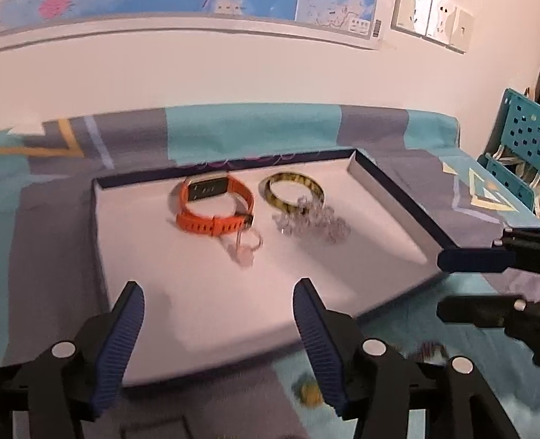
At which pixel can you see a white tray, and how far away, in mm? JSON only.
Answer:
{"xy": [163, 285], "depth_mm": 213}

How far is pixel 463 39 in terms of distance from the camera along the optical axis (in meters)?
0.478

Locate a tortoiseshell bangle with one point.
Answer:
(293, 191)

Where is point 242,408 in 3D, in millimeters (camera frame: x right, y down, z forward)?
(-12, 111, 163)

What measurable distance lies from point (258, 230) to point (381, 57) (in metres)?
0.356

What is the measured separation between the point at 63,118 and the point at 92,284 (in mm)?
204

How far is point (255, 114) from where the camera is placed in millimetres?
382

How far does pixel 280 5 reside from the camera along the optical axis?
1.040ft

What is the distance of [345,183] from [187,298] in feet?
0.758

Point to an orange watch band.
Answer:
[212,211]

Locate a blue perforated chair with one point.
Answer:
[525,139]

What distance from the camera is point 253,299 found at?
22.2 cm

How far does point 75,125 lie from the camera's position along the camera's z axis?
11.15 inches

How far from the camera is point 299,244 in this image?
273 mm

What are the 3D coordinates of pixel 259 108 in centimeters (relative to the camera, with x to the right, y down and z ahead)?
(-1.1, -13.9, 38.5)

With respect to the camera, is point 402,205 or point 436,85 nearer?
point 402,205

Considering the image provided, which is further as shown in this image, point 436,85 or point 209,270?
point 436,85

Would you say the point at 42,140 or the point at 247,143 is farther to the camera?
the point at 247,143

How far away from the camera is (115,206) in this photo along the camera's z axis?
0.847ft

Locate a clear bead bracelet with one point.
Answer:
(310, 223)

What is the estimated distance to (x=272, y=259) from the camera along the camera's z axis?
25.4 cm

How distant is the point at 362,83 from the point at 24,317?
0.506m
